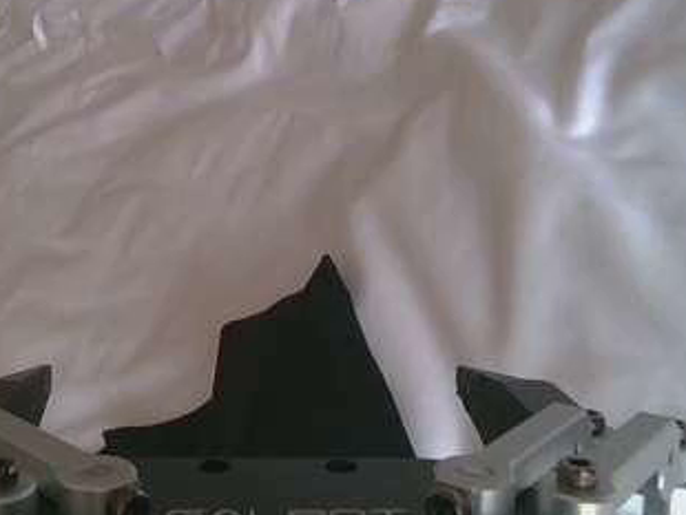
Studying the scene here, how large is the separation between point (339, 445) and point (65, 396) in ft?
0.842

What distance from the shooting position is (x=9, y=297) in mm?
657

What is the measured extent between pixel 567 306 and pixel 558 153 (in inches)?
2.60

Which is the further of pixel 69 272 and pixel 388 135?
pixel 69 272

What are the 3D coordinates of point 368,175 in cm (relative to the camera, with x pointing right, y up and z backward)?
(1.2, 4.1, -43.5)

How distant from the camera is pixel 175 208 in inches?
22.63

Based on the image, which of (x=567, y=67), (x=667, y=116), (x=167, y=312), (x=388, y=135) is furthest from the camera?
(x=167, y=312)

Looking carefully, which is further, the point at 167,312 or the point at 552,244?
the point at 167,312

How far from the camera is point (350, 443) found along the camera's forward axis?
1.149 ft

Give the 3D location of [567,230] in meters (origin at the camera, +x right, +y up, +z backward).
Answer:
(0.080, 0.010, -0.331)

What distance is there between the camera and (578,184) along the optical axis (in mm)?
338

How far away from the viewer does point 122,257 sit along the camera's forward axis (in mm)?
583

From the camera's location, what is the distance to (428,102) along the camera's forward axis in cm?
43.7

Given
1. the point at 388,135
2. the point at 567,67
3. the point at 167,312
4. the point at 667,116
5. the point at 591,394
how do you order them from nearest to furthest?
the point at 591,394 < the point at 667,116 < the point at 567,67 < the point at 388,135 < the point at 167,312

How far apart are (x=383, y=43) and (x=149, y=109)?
10.22 inches

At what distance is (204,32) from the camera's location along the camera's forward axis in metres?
0.695

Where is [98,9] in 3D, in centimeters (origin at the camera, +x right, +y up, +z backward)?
(-26.9, 27.4, -91.5)

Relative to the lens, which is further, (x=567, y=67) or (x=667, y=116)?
(x=567, y=67)

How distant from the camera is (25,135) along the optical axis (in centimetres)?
82.5

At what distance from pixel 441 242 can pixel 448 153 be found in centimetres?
4.8

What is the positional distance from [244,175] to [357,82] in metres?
0.092

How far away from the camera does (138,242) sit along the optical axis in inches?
22.87

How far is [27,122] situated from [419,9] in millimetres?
512
